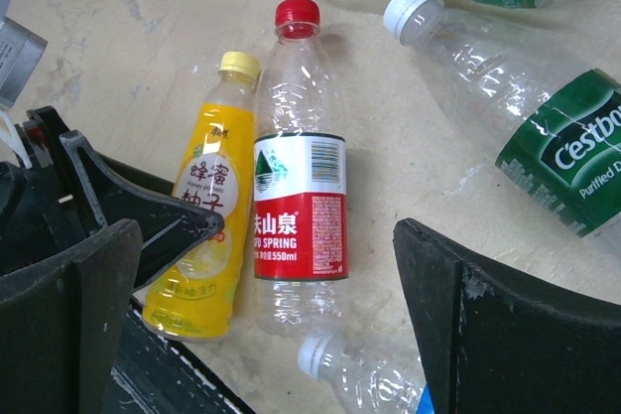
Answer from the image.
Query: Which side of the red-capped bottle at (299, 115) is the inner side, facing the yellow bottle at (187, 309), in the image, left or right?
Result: left
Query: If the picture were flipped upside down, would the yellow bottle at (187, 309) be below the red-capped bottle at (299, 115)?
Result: no
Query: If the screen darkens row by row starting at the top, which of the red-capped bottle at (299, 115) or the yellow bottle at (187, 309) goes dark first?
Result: the red-capped bottle
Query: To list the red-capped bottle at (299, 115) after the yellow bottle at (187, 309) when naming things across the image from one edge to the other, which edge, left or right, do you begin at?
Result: left
